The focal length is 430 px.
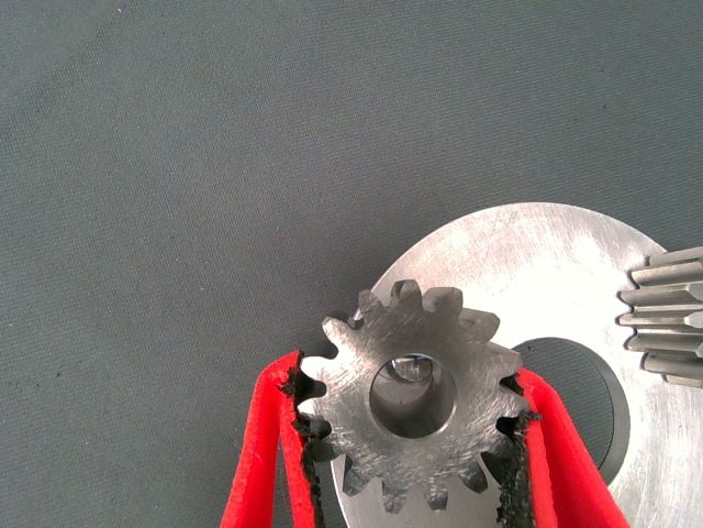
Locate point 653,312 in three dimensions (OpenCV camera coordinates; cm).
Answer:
(8.4, 1.3, 12.1)

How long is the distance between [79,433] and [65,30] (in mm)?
120

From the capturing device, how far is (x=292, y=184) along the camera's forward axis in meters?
0.133

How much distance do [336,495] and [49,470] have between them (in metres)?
0.078

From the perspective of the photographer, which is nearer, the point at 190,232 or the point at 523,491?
the point at 523,491

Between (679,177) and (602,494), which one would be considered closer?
(602,494)

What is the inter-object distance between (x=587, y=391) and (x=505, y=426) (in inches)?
2.84

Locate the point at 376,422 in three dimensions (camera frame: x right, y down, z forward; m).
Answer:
(0.003, 0.028, 0.077)

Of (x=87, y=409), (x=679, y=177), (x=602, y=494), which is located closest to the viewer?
(x=602, y=494)

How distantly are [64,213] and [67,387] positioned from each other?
0.050 metres

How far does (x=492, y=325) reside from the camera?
0.079 meters

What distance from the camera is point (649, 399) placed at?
0.129 meters

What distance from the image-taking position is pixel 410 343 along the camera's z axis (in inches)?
3.07

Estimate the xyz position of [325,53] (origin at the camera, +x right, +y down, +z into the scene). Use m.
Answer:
(-0.011, -0.070, 0.139)

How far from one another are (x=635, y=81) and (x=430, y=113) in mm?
78

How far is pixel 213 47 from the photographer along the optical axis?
0.135 metres

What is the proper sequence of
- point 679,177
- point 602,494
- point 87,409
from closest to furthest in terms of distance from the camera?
1. point 602,494
2. point 87,409
3. point 679,177

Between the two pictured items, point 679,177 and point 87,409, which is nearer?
point 87,409

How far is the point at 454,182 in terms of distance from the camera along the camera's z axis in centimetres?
13.9

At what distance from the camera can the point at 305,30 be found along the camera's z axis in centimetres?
13.9

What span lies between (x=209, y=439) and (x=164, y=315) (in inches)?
1.49

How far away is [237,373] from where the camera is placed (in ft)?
0.407

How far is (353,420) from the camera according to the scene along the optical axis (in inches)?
3.03
